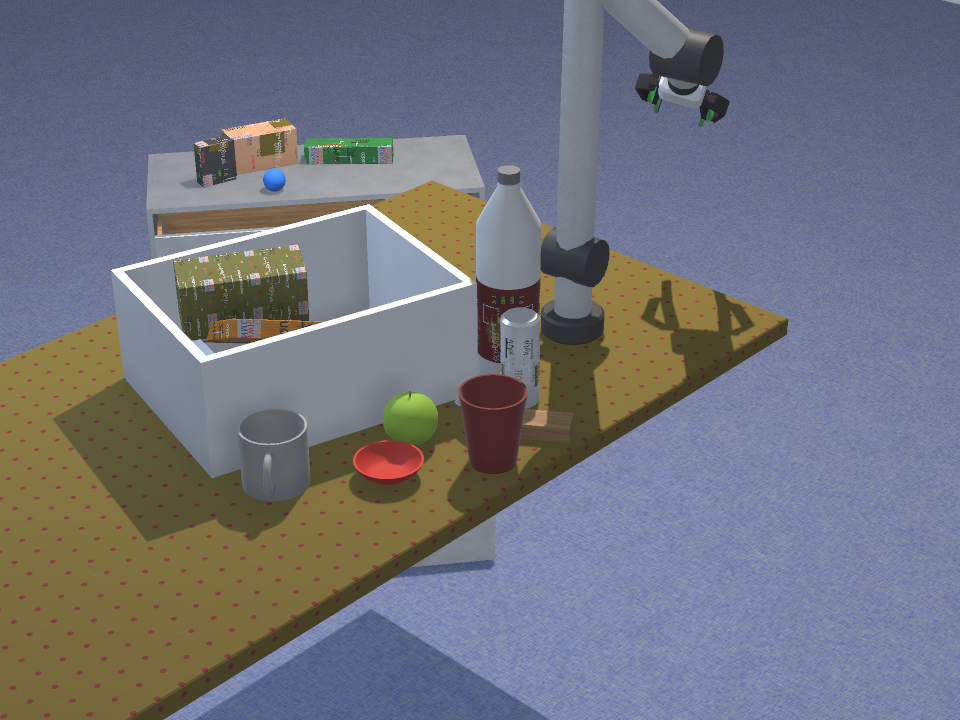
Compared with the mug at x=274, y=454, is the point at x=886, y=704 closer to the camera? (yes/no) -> no
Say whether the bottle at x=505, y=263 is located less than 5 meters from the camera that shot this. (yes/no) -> yes
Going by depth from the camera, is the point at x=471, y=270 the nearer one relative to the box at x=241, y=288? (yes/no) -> no
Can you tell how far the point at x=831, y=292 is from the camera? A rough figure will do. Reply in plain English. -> About 4.4 meters.
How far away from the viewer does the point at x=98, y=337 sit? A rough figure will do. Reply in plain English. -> 2.5 meters, roughly.
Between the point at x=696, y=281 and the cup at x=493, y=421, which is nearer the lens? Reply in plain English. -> The cup at x=493, y=421 is in front.
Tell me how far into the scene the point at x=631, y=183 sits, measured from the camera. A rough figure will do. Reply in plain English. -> Close to 5.0 meters.
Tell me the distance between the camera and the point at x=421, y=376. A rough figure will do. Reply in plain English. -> The point at x=421, y=376 sits about 2.3 meters away.
